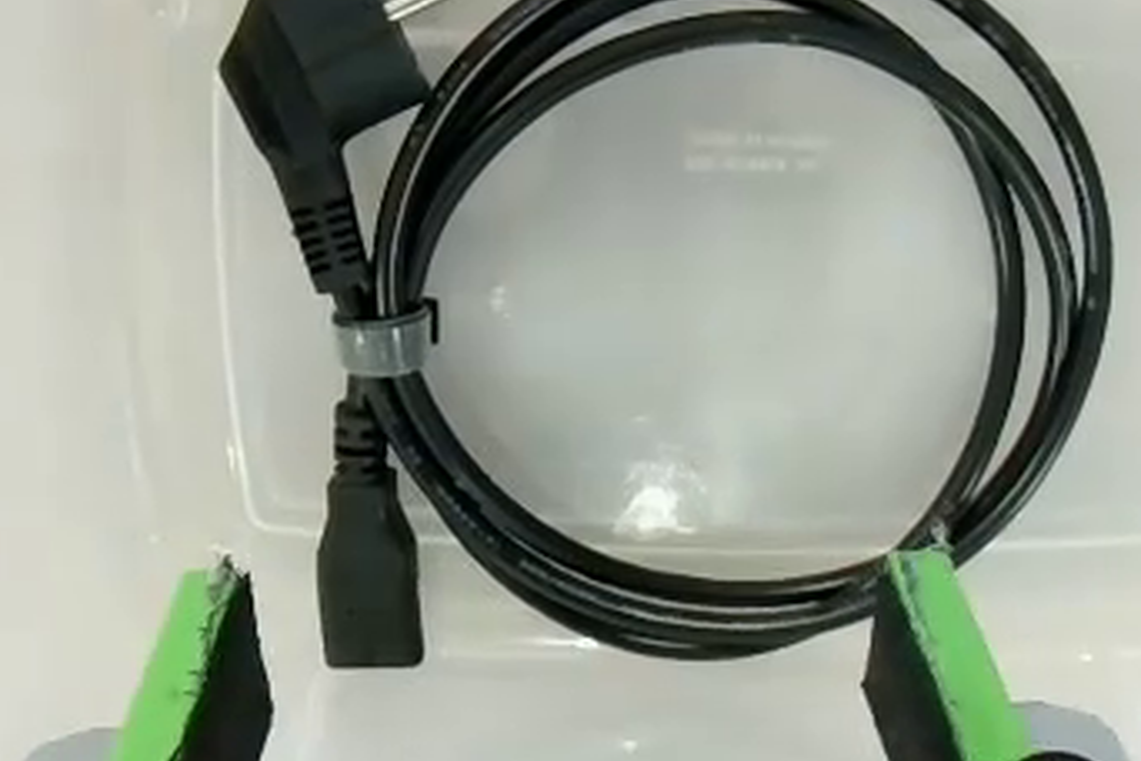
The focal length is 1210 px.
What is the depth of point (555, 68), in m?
0.23
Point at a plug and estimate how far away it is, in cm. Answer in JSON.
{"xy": [365, 549], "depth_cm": 26.2}
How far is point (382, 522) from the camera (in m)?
0.26
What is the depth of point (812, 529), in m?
0.28
